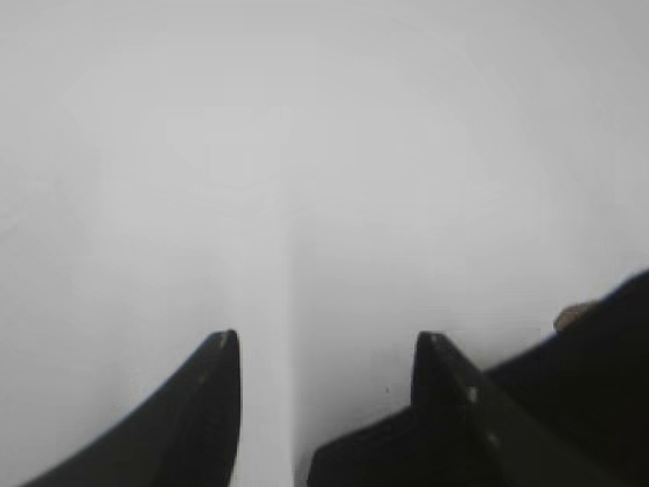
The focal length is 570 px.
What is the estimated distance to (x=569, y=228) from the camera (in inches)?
13.04

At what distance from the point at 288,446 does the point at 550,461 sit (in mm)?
147

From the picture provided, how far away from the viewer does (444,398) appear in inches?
3.85

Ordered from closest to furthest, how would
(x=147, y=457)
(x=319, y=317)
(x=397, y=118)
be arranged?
(x=147, y=457)
(x=319, y=317)
(x=397, y=118)

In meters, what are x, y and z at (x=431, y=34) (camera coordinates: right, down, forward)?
(0.080, -0.156, 0.424)

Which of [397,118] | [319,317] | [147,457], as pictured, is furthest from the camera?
[397,118]

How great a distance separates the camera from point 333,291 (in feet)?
0.839

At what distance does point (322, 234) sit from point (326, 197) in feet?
0.075

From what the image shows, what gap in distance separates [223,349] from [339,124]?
9.26 inches

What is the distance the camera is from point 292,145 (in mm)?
298

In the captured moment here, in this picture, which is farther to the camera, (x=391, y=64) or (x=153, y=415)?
(x=391, y=64)

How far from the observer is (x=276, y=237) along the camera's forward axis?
0.260 meters

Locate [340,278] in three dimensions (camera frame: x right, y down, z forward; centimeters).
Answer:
(0.7, 1.6, 26.1)

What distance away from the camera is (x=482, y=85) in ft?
1.334

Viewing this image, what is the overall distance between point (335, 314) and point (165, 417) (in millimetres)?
168

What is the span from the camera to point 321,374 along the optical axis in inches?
9.03

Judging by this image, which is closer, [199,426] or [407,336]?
[199,426]

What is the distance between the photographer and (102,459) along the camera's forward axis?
7.2 centimetres

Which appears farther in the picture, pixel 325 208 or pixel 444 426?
pixel 325 208

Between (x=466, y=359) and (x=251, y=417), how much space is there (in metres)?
0.120

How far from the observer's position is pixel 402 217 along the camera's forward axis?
29.7 centimetres

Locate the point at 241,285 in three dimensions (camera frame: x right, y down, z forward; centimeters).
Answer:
(-3.5, 1.7, 23.7)

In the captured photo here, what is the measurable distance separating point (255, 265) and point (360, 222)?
6.4cm
